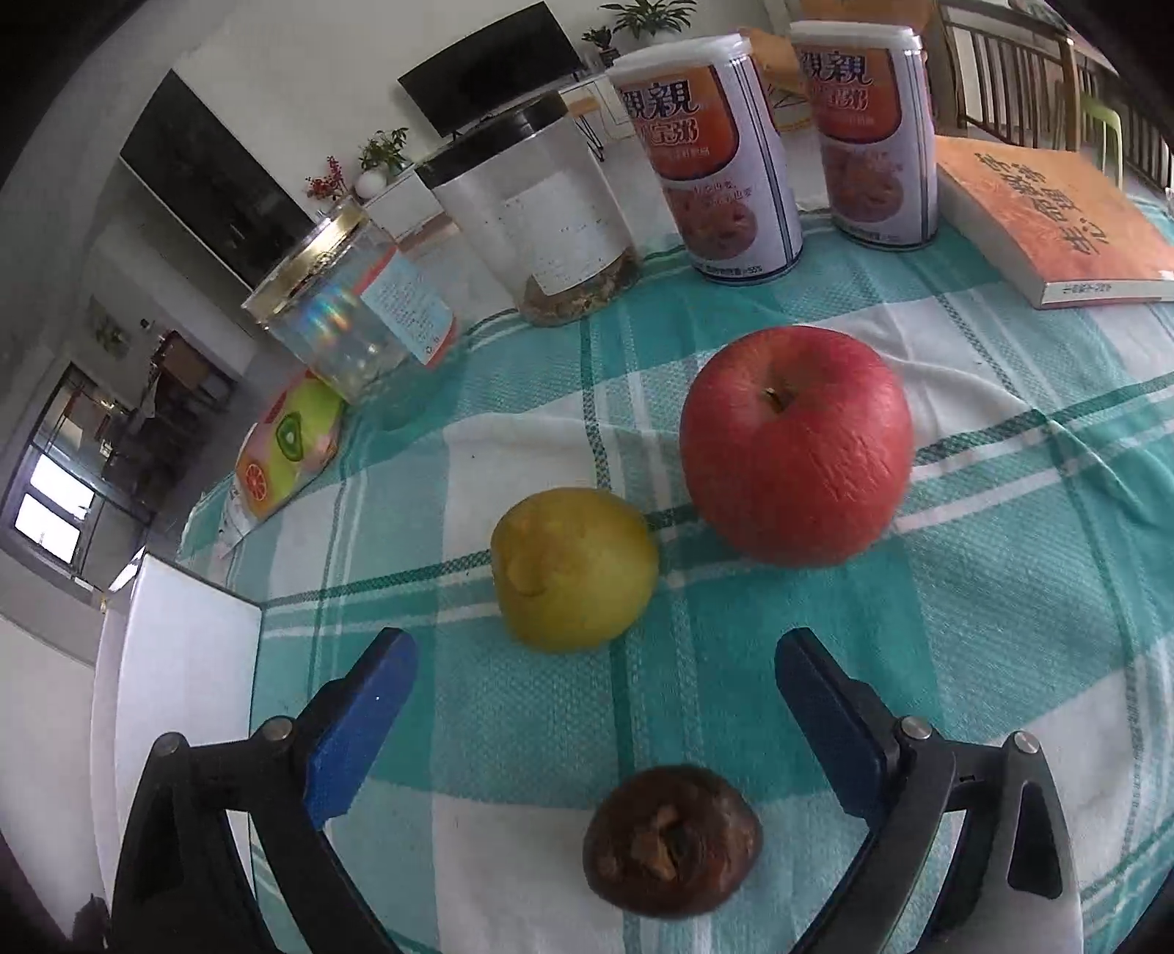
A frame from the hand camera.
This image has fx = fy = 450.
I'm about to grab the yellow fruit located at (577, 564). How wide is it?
46 millimeters
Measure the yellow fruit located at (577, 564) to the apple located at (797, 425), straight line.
63 millimeters
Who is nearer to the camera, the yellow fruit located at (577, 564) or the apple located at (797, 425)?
the apple
